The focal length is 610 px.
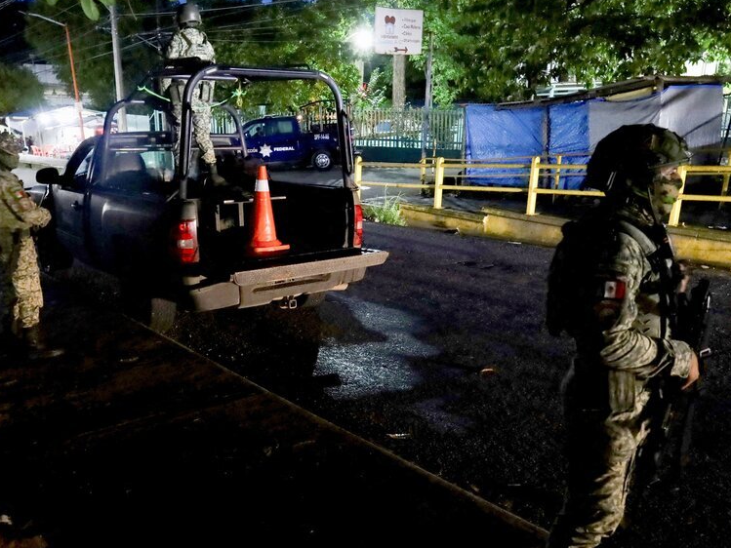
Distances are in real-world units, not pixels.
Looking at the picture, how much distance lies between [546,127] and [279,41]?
76.7 ft

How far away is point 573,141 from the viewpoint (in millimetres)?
14897

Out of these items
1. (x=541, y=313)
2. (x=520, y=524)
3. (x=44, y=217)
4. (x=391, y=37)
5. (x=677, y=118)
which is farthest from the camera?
(x=391, y=37)

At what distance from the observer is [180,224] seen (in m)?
4.27

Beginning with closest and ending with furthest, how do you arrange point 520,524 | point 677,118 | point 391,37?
point 520,524
point 677,118
point 391,37

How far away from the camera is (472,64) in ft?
52.7

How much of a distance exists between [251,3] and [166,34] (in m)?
5.55

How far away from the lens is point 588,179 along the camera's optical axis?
87.0 inches

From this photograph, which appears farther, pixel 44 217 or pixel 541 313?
pixel 541 313

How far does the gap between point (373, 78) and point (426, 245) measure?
3192cm

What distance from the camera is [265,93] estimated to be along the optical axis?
34569 millimetres

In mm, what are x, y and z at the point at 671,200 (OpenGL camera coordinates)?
(1023, 246, -2066)

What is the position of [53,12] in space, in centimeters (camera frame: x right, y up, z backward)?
(-2017, 1691, -3920)

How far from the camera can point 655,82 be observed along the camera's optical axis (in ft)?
43.9

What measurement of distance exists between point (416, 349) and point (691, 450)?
7.01 feet

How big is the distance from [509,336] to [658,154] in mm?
3249

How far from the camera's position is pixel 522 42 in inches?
515

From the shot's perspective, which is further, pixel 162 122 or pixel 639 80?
pixel 162 122

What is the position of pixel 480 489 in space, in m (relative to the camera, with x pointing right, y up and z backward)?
(0.57, -1.07, -3.03)

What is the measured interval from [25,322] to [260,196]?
2.02 metres

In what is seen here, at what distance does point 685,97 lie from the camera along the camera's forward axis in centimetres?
1369

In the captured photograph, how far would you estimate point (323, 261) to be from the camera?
4858 mm

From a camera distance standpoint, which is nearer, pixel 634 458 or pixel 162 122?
pixel 634 458
